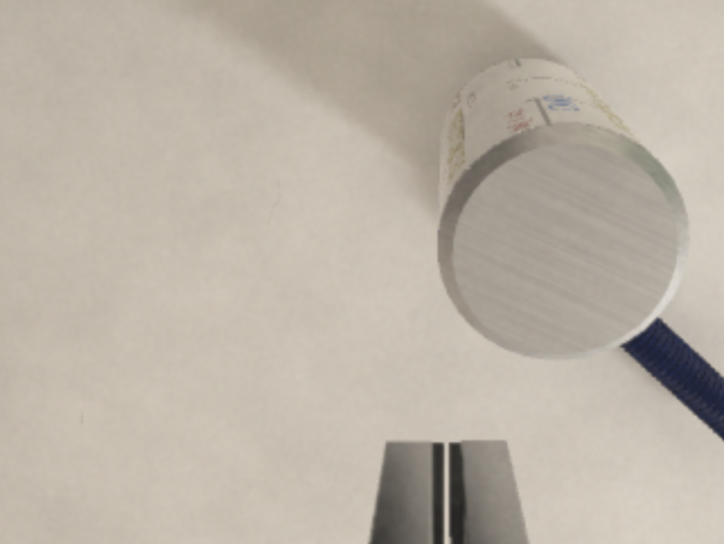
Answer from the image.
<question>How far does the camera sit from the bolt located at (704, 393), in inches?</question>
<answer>12.8 in</answer>
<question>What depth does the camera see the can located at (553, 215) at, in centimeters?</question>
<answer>20.6 cm</answer>
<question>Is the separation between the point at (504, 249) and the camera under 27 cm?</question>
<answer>yes</answer>
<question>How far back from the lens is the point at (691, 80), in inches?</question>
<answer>12.0 in</answer>
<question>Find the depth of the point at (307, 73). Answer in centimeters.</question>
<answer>32.1 cm</answer>
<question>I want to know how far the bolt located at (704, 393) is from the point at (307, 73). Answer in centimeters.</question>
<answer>20.2 cm</answer>
